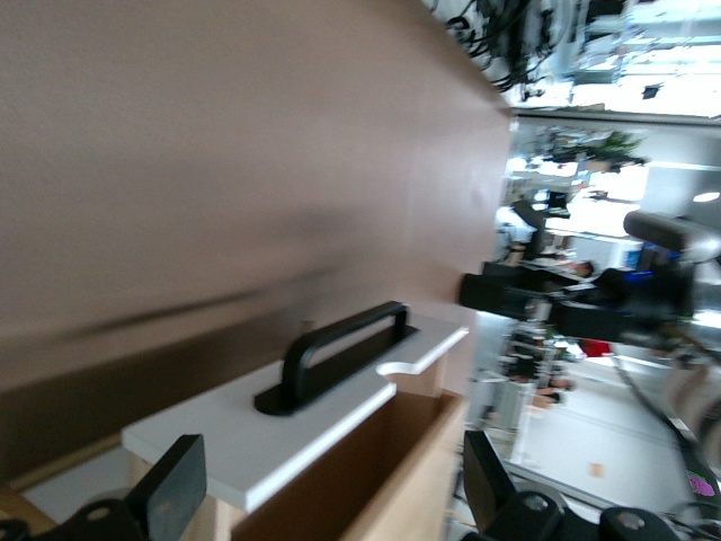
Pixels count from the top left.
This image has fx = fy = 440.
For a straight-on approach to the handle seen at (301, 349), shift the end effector 27 millimeters left and 9 millimeters up.
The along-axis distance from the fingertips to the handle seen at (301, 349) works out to 97 millimeters.
